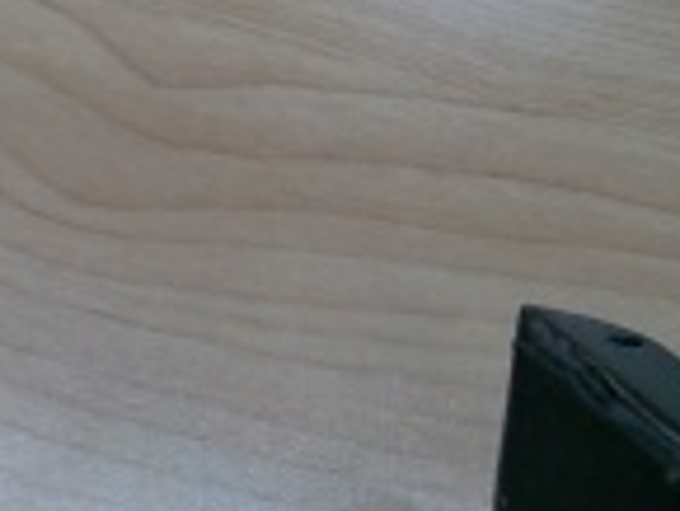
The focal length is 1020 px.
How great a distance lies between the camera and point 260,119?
155 millimetres

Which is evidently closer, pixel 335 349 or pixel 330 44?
pixel 335 349

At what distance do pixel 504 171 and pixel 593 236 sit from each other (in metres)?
0.016

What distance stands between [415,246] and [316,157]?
20mm

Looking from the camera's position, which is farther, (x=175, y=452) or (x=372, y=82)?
(x=372, y=82)

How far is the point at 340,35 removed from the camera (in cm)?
16.8

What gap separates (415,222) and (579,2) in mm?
55

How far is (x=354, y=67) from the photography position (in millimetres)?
165

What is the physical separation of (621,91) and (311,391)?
0.074 meters

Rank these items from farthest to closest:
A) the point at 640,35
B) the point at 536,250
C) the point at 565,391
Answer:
1. the point at 640,35
2. the point at 536,250
3. the point at 565,391

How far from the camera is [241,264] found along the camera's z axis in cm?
14.1

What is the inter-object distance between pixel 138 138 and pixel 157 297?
0.090 feet

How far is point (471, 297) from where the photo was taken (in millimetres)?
145

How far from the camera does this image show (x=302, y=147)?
154mm

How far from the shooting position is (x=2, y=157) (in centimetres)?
14.2

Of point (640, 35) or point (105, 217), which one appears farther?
point (640, 35)

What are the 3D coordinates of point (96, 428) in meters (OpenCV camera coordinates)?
(-0.030, 0.022, 0.123)

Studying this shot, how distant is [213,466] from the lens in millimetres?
124

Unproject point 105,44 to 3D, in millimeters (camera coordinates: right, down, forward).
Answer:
(-37, -33, 158)

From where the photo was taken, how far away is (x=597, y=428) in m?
0.087

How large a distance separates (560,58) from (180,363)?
82mm

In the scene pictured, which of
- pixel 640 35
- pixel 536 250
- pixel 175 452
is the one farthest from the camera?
pixel 640 35

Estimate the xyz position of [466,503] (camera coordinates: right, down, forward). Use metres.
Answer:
(0.015, 0.030, 0.129)
